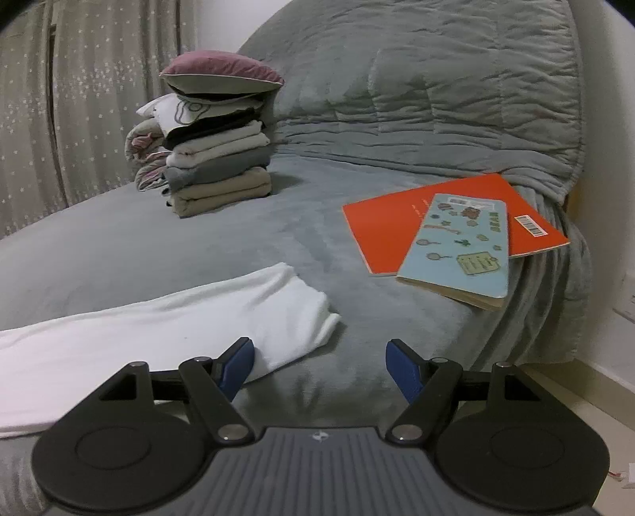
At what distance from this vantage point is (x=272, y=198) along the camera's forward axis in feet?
1.570

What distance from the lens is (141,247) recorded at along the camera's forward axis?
36.4 cm

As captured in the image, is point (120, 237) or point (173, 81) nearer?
point (120, 237)

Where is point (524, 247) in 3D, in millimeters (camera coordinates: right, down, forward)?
(201, -27, 239)

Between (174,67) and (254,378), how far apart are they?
0.943m

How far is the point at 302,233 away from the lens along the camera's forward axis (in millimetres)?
313

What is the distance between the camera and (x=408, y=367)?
0.330 feet

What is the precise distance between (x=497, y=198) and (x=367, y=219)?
168 millimetres

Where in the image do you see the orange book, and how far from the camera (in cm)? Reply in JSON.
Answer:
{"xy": [381, 222], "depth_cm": 30.5}

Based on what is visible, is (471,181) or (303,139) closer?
(471,181)

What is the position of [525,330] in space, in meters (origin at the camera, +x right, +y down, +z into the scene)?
(0.289, 0.079, 0.336)

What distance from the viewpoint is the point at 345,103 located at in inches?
23.24

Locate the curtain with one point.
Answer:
(79, 99)

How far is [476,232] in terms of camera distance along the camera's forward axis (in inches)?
9.72

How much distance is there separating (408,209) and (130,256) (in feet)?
1.174

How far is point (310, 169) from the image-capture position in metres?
0.633

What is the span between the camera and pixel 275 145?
3.115 feet

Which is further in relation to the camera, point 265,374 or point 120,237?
point 120,237

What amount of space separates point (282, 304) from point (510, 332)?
24.0cm

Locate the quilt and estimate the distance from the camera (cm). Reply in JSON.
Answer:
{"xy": [437, 79], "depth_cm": 38.1}
